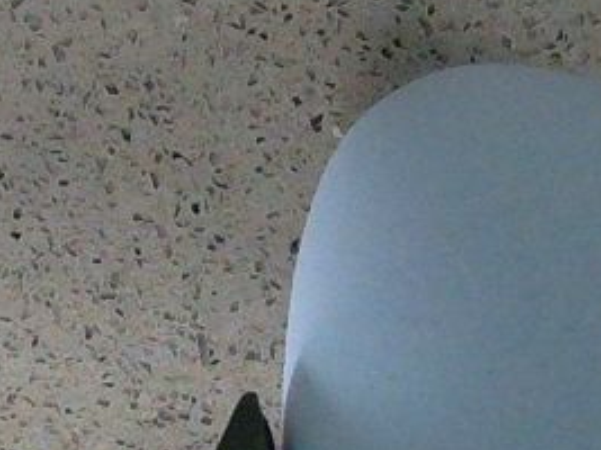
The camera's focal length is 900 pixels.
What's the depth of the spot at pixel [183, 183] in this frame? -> That's 18.0 centimeters.
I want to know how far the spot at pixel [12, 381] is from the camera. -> 19.2 centimeters or so.
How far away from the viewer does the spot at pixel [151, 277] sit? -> Roughly 18.4 centimeters.
